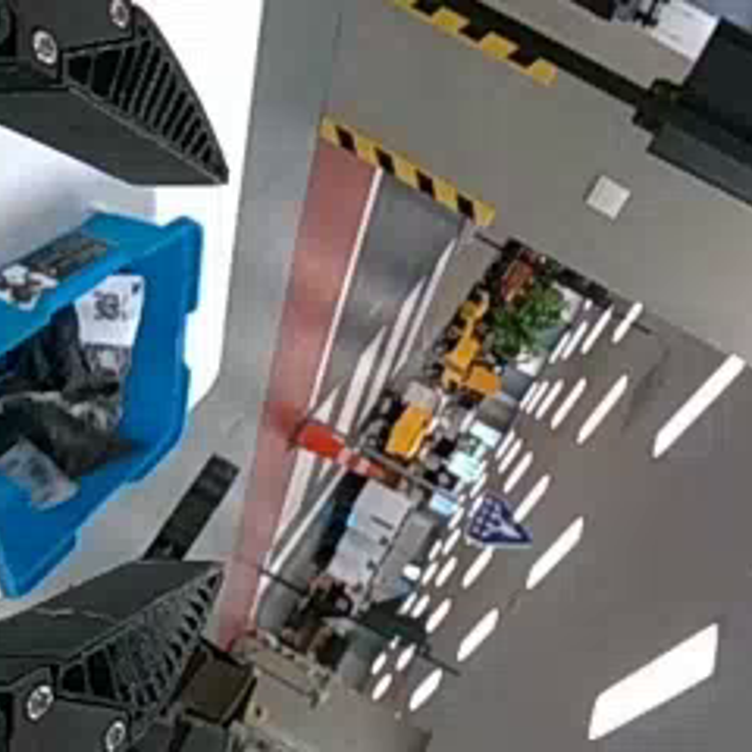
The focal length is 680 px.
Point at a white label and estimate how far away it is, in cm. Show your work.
Position in the image: (108, 305)
Endpoints: (76, 311), (139, 311)
Span in the image = 139 − 76 = 63 px
Actual span ≈ 4.9 cm
Distance from the camera = focal length × actual span ÷ span in the image = 680 × 4.9 ÷ 63 = 52.9 cm
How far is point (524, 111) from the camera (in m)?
2.42
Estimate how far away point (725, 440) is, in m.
4.48
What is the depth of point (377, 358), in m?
6.70
